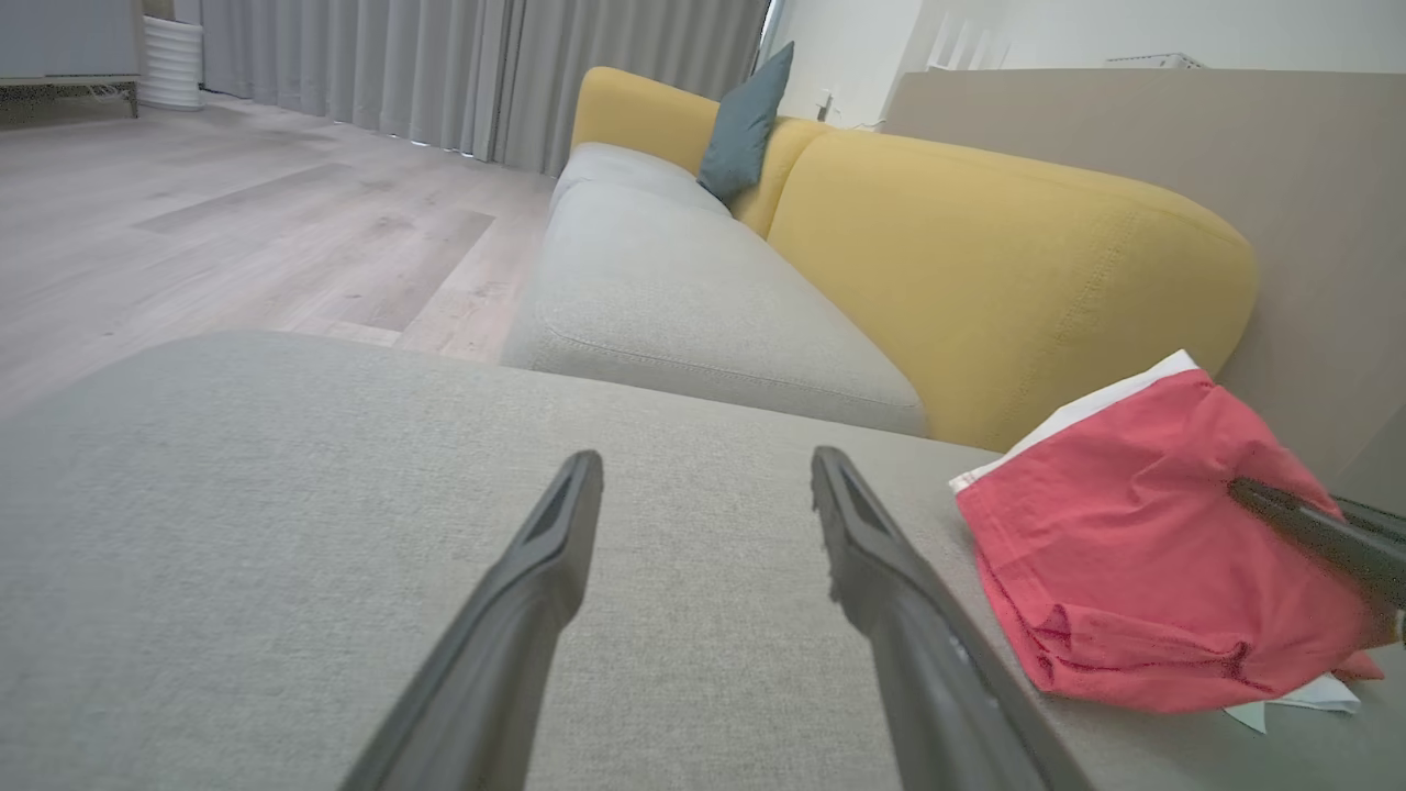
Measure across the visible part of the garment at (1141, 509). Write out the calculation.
Real span ≈ 17.2 cm
Edges: (1086, 396), (1236, 703)
Span in pixels = √((1236 - 1086)² + (703 - 396)²) = 342 px
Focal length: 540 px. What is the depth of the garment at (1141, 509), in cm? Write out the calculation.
Distance from the camera = focal length · real span / span in pixels = 540 · 17.2 / 342 = 27.2 cm
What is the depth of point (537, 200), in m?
2.708
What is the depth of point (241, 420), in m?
0.287
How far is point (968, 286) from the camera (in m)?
0.772
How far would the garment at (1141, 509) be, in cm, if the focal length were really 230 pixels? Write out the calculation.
Distance from the camera = focal length · real span / span in pixels = 230 · 17.2 / 342 = 11.6 cm
